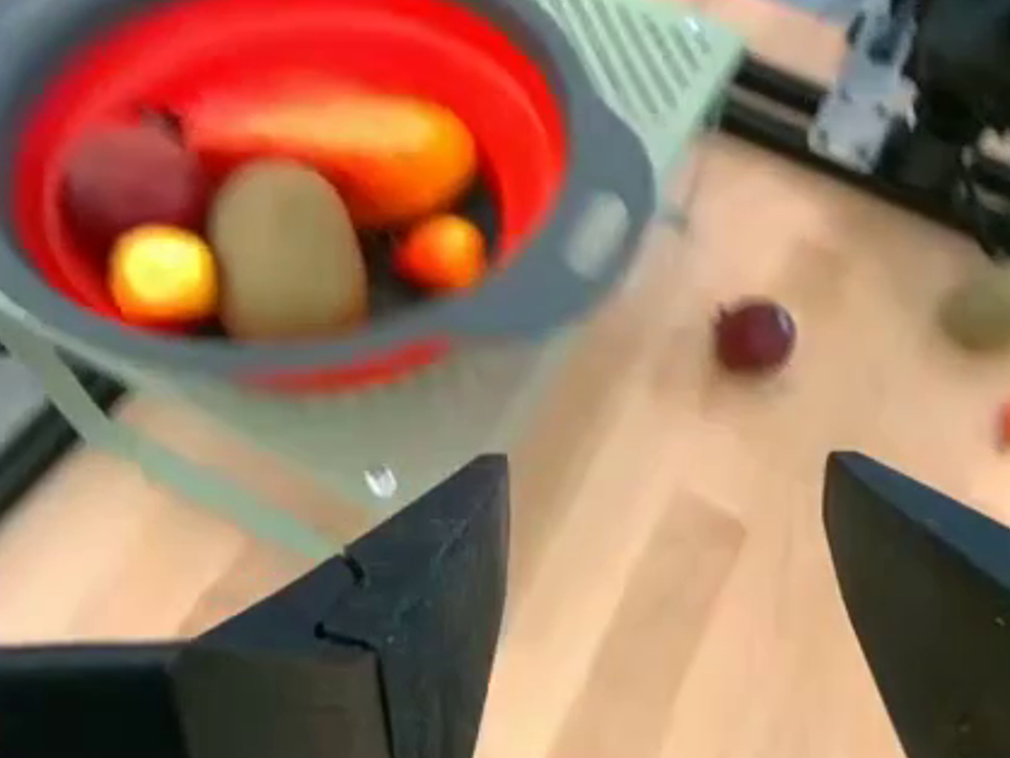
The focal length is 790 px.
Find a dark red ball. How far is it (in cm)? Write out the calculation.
Location: (129, 175)
Edges: (120, 126), (140, 222)
Apparent size = sqrt((140 - 120)**2 + (222 - 126)**2) = 98 px
True size ~ 3.1 cm
Depth = focal length * true size / apparent size = 790 * 3.1 / 98 = 25.0 cm
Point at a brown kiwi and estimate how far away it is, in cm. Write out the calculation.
Location: (283, 252)
Edges: (219, 260), (357, 237)
Apparent size = sqrt((357 - 219)**2 + (260 - 237)**2) = 140 px
True size ~ 4.4 cm
Depth = focal length * true size / apparent size = 790 * 4.4 / 140 = 24.8 cm
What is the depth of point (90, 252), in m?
0.247
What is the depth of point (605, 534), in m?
0.423
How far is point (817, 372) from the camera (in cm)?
48.9
